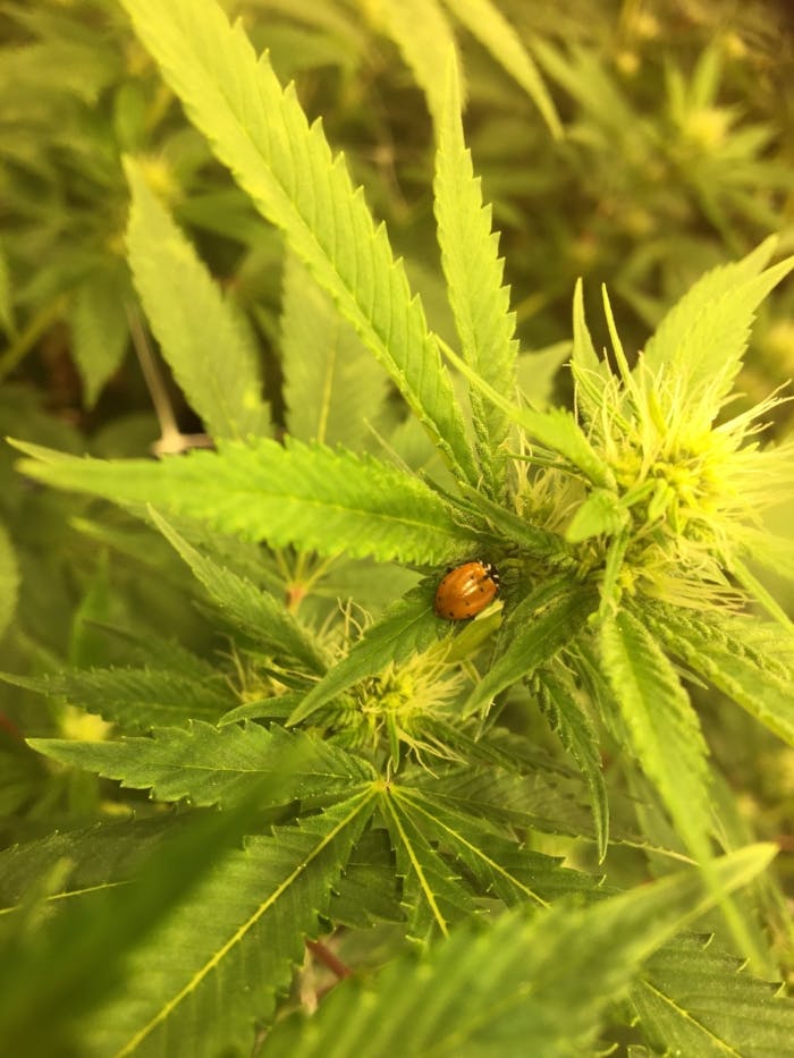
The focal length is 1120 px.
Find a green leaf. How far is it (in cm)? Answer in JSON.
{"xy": [277, 496], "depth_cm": 8.3}
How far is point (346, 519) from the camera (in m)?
0.088
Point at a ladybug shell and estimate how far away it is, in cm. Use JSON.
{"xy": [466, 591], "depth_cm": 9.9}
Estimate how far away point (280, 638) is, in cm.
11.5
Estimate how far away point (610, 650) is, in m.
0.090
